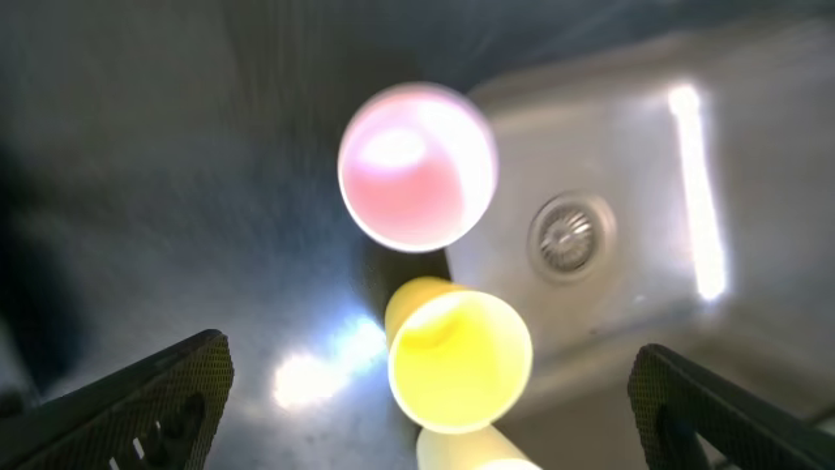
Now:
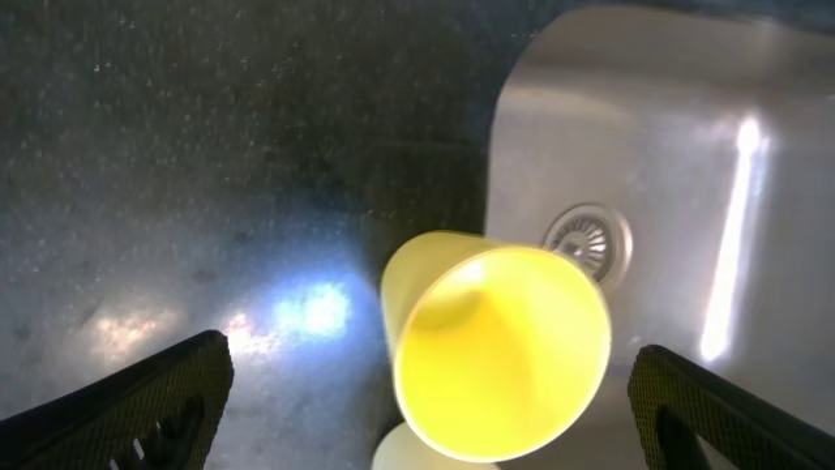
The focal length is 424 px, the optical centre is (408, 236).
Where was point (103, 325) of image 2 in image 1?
hidden
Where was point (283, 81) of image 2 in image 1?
[280, 209]
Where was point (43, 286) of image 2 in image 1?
hidden
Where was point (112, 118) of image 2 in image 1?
[181, 269]
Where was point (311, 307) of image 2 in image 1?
[341, 354]
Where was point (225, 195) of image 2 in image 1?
[263, 296]
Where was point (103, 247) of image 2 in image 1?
hidden
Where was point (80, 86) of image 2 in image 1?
[157, 257]
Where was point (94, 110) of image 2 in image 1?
[169, 268]
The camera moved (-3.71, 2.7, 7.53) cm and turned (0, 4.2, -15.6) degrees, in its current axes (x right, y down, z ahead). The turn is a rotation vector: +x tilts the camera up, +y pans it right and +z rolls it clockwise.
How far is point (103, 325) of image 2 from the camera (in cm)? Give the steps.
Match in image 1: hidden, so can't triangulate
Depth by eye ≈ 17.7 cm
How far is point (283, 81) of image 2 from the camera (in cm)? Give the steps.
Match in image 1: (280, 209)
Lens distortion: small
Corrected for the turn = (280, 209) rotated by (0, -4.2, 15.6) degrees = (258, 170)
Parallax in y = 170 - 81 = 89 px
Pixels from centre = 170 - 236 = -66 px
Depth = (focal length * move down - pixels from centre * move ahead) / parallax = (424 * 2.7 - (-66) * 7.53) / 89 = (1144.8 - (-496.98)) / 89 = 1641.78 / 89 = 18.4 cm
